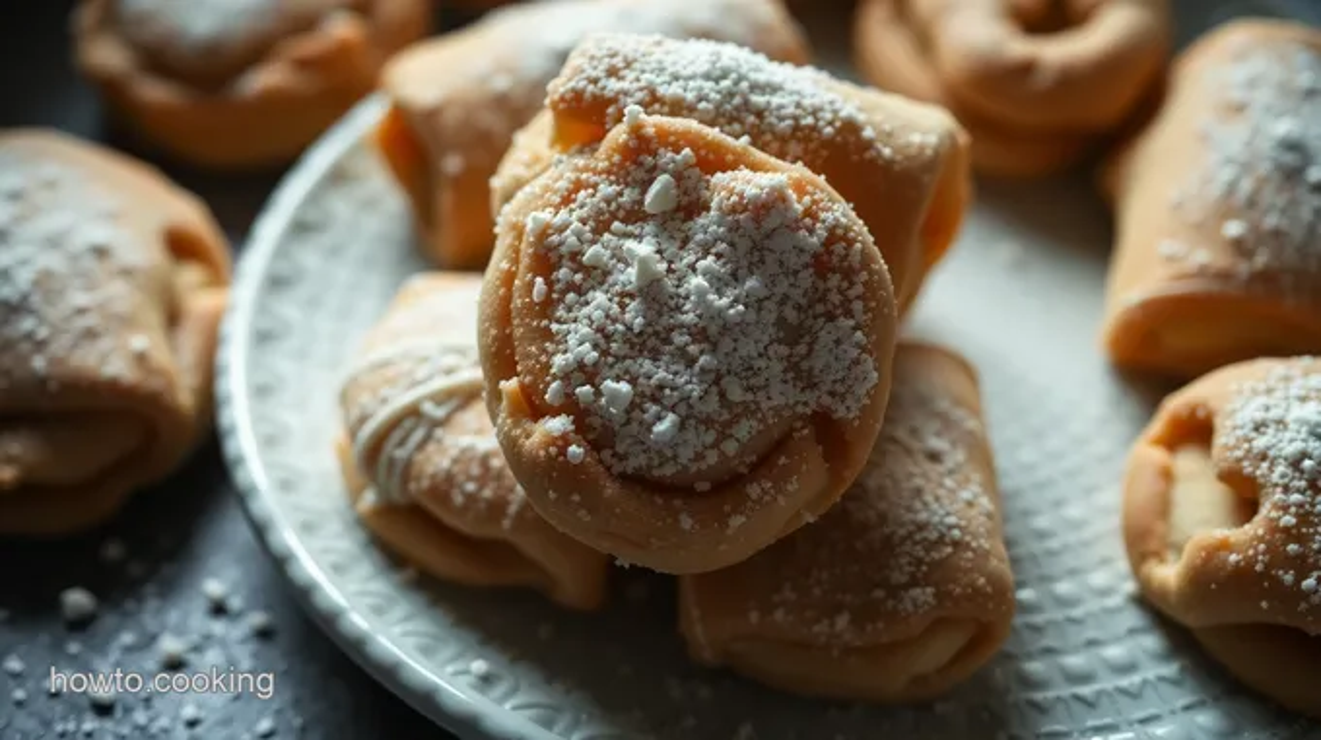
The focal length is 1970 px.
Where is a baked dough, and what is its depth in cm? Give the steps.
Position in the image: (779, 125)
Endpoints: (558, 78), (970, 187)
Size in pixels = sqrt((970 - 558)^2 + (187 - 78)^2) = 426 px
Physical size: about 6.5 cm
Depth = focal length * physical size / size in pixels = 1970 * 6.5 / 426 = 30.1 cm
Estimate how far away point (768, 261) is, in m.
0.284
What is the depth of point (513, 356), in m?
0.285
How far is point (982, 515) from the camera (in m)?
0.311
